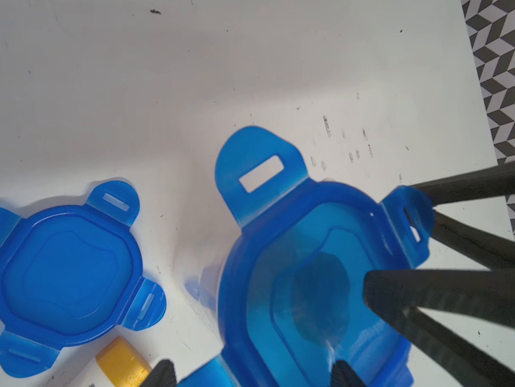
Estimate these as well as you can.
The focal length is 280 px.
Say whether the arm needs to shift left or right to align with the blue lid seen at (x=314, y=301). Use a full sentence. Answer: Compared with the jaws, the blue lid seen at (x=314, y=301) is off to the right.
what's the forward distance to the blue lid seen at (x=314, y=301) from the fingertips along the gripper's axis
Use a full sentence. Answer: Ignoring sideways offset, the blue lid seen at (x=314, y=301) is ahead of the fingertips along the gripper's axis by 18 millimeters.
